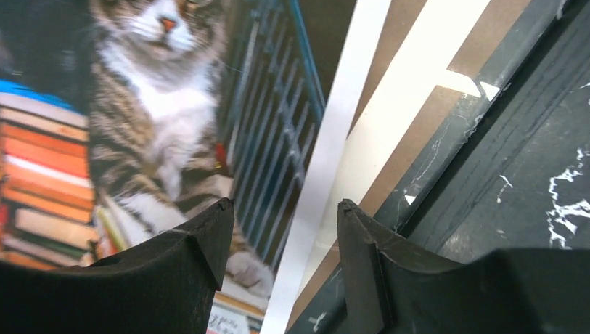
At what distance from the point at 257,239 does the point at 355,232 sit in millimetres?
116

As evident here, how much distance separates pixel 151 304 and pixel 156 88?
16.3cm

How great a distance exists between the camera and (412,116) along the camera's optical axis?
0.163 metres

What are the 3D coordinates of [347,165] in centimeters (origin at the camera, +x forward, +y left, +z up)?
(17.7, -3.0, 0.1)

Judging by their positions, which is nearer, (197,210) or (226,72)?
(226,72)

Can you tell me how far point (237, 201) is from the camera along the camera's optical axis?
0.200 meters

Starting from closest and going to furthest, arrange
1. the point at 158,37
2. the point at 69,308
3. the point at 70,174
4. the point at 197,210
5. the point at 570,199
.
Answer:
the point at 69,308 < the point at 570,199 < the point at 158,37 < the point at 197,210 < the point at 70,174

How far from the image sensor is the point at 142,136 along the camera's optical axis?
0.207 meters

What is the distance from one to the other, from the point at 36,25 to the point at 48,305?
243mm

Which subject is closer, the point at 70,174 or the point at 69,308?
the point at 69,308

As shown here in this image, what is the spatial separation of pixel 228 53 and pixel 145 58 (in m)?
0.056

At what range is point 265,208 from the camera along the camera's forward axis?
0.643 feet

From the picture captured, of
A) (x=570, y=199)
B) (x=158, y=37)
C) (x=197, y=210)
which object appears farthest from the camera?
(x=197, y=210)

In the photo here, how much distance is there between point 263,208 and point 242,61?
0.088m

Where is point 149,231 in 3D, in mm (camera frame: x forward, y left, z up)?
(223, 103, -45)

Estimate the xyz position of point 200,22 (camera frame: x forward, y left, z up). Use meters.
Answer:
(0.179, 0.054, 0.082)

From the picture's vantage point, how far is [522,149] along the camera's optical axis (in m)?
0.155

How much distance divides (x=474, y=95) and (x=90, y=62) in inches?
9.05

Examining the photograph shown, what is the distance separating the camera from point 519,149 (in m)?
0.155

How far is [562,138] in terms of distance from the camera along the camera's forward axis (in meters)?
0.149

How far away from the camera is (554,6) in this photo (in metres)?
0.138

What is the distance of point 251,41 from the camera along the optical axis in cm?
17.5

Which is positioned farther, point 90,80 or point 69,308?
point 90,80
